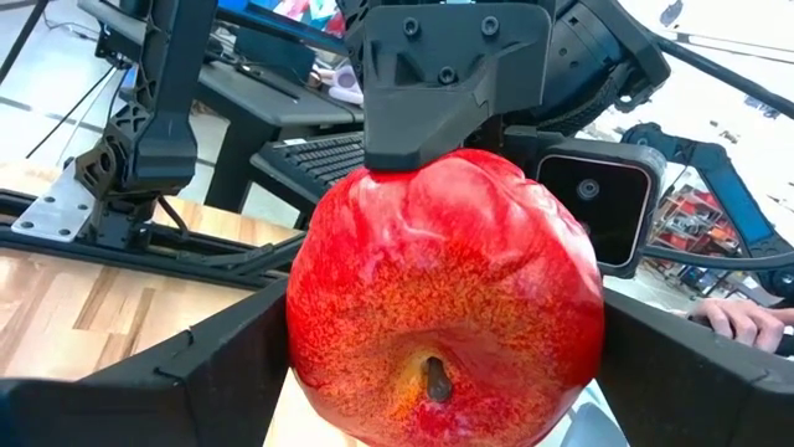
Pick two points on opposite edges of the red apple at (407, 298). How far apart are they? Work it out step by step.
Real span ≈ 6.7 cm
Opposite edges: (288, 298), (602, 298)
Span in the image = 602 − 288 = 314 px
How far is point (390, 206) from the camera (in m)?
0.08
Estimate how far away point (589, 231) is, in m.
0.16
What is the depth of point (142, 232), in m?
0.45
